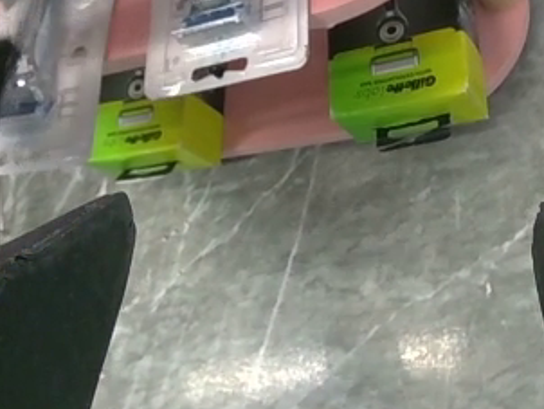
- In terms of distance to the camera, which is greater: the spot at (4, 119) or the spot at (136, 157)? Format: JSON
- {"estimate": "spot at (136, 157)"}
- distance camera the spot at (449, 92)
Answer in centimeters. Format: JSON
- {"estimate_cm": 44.3}
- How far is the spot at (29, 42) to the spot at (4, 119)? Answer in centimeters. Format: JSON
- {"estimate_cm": 5.1}
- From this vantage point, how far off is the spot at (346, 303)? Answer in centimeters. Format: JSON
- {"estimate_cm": 52.8}
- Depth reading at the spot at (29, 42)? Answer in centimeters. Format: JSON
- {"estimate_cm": 45.8}
